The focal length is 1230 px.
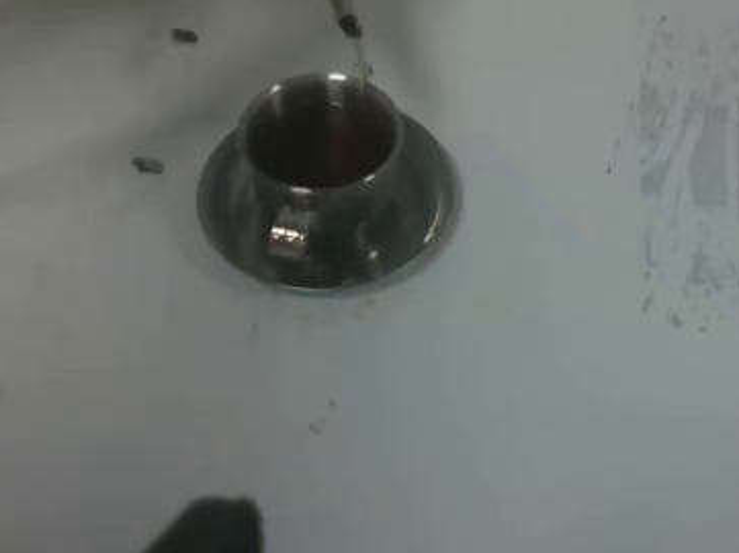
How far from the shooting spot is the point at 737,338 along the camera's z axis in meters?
0.428

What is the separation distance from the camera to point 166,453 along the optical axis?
40.7 centimetres

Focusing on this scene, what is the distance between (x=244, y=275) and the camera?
451 millimetres

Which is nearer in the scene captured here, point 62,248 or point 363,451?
point 363,451

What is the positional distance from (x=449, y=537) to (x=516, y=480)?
3.0 cm

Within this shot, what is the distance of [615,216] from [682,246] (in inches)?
1.11

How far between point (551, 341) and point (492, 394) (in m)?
0.031

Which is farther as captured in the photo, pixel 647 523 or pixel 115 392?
pixel 115 392

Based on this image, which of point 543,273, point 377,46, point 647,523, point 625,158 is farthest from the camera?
point 377,46

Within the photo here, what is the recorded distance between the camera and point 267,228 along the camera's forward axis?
436 millimetres

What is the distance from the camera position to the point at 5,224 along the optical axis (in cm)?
47.0

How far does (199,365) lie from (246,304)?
0.029 m

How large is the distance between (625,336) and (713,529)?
7.5 centimetres

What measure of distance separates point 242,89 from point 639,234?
174 millimetres

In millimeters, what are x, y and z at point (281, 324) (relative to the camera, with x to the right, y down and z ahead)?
(-31, 17, 437)

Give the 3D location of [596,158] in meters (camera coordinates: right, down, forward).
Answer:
(0.090, -0.047, 0.482)

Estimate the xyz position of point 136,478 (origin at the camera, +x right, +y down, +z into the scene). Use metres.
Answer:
(-0.073, 0.064, 0.403)

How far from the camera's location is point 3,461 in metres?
0.408

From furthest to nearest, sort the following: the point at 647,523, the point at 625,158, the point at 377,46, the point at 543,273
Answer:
the point at 377,46 → the point at 625,158 → the point at 543,273 → the point at 647,523

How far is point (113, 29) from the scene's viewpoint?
53.5 centimetres

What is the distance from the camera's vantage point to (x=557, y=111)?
1.635 ft

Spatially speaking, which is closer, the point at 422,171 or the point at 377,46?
the point at 422,171

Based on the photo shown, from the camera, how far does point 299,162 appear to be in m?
0.452
